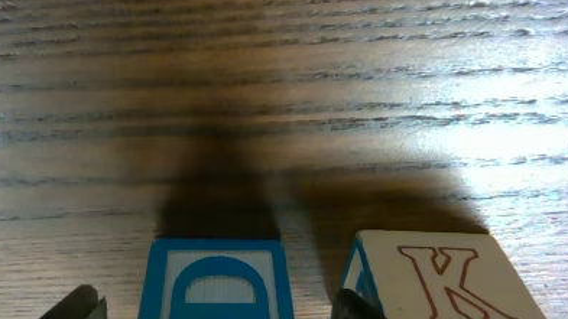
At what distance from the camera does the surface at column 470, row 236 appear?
11.1 cm

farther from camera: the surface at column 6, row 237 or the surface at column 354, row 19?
The surface at column 6, row 237

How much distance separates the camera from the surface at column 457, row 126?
9.3 cm

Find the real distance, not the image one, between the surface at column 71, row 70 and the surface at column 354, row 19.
4.9 cm

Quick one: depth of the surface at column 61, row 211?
9.6 cm

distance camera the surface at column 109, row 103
8.1 cm

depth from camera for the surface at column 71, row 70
7.7 cm

